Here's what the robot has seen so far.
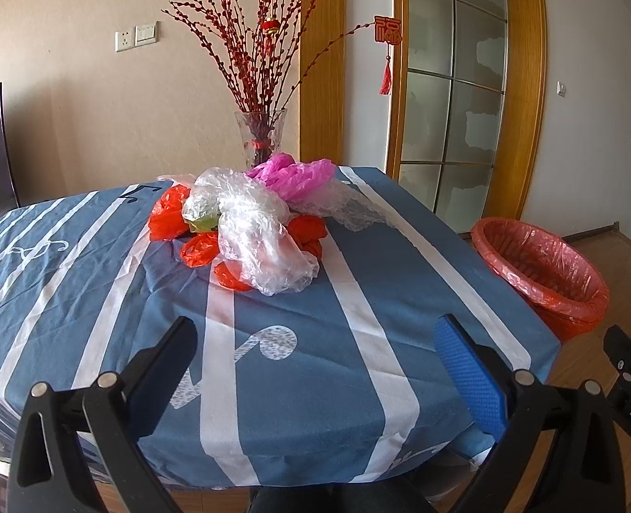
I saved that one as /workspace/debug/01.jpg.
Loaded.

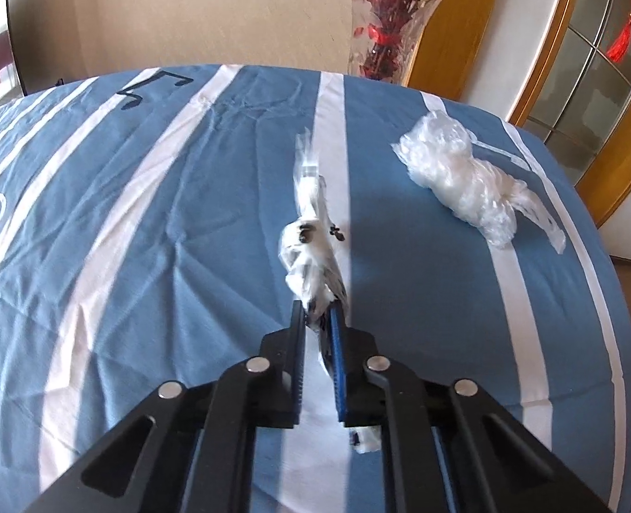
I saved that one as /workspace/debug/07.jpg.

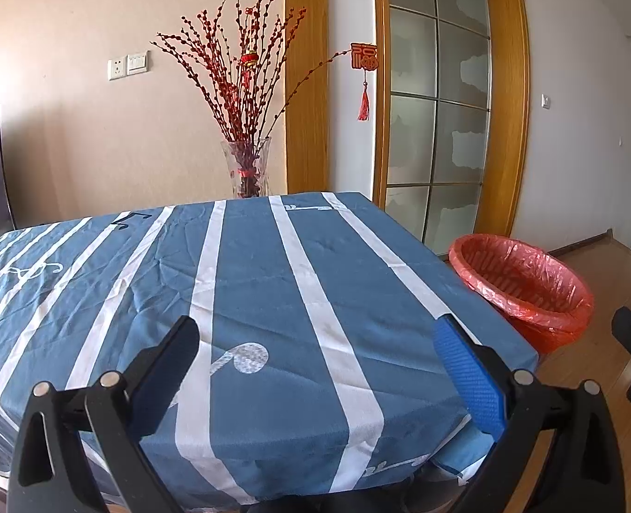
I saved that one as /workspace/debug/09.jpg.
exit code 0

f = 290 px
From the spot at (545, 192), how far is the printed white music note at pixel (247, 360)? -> 2147mm.
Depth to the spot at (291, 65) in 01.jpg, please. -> 829mm.
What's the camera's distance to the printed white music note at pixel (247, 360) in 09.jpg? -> 246mm.
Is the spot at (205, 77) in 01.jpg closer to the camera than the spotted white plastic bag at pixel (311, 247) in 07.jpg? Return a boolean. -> False
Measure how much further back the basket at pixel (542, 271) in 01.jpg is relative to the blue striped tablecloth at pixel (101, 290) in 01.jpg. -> 180mm.
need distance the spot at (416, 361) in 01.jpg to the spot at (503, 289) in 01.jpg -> 170mm.
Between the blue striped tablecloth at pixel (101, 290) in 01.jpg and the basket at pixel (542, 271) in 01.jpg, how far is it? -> 756mm.
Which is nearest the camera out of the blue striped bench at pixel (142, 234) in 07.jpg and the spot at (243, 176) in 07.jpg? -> The blue striped bench at pixel (142, 234) in 07.jpg.
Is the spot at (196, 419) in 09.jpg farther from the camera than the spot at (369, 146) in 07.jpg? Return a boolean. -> False
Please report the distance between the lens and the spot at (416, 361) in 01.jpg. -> 221mm.
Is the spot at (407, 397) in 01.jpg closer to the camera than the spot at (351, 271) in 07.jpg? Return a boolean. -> False
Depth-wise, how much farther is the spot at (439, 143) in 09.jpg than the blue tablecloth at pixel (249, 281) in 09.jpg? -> 1097mm.
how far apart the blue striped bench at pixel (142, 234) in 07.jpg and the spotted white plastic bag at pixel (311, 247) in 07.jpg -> 109mm.
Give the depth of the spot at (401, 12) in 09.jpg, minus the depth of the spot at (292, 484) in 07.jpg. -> 942mm.
